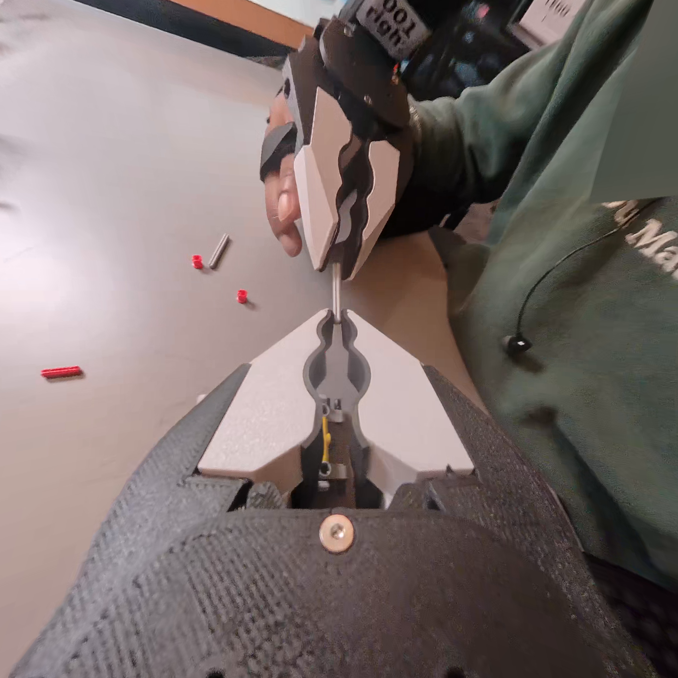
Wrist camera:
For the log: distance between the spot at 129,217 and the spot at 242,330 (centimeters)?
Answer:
13.3 centimeters
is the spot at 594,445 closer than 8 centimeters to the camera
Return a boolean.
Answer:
false
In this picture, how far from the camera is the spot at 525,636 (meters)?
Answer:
0.040 meters
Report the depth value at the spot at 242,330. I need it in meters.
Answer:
0.205 meters
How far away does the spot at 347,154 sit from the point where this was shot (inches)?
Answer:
7.8 inches
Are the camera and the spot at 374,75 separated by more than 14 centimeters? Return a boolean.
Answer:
true
